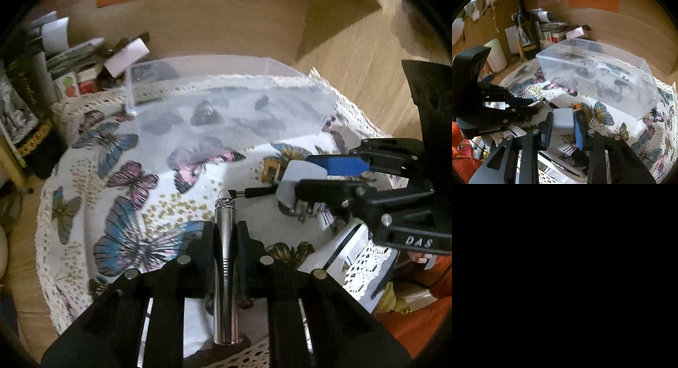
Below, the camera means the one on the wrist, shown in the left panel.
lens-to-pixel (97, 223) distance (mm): 117
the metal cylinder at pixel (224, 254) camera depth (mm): 106
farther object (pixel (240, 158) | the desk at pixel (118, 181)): pixel (240, 158)
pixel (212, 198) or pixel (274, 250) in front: pixel (274, 250)
